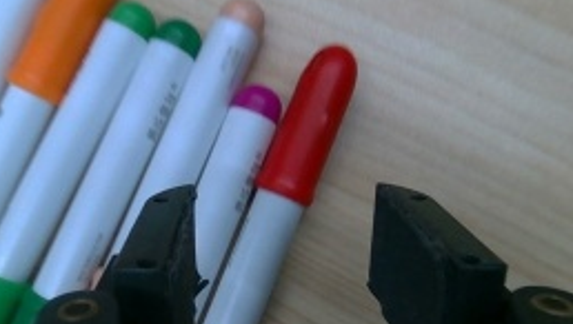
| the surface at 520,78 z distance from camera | 16cm. |
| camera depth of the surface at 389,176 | 15cm. |
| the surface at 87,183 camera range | 13cm. |
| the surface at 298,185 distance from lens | 14cm. |
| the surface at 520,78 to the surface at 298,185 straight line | 8cm. |
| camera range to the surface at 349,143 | 15cm. |
